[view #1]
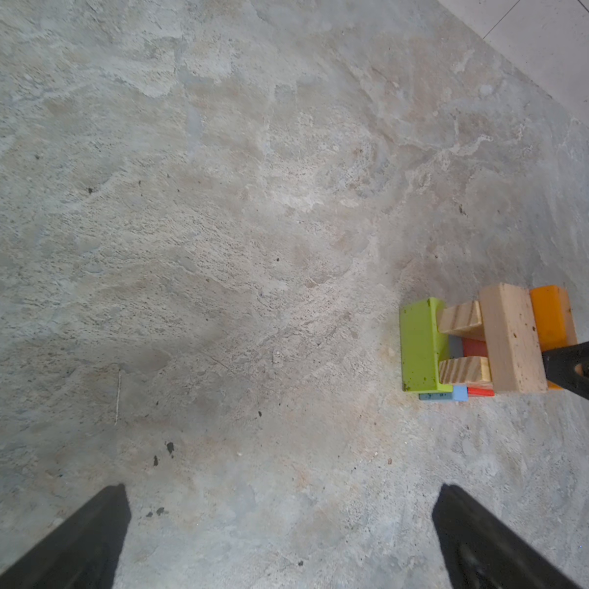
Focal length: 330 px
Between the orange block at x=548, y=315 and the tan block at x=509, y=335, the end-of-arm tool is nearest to the tan block.
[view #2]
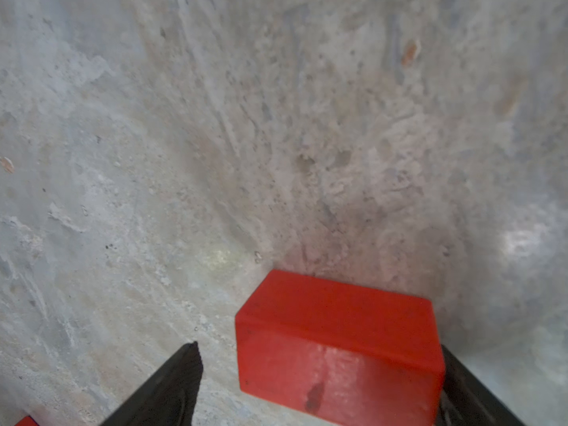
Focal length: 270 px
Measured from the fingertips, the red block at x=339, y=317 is 1 in away.
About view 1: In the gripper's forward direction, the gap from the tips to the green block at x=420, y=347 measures 5 in.
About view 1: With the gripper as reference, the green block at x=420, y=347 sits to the right.
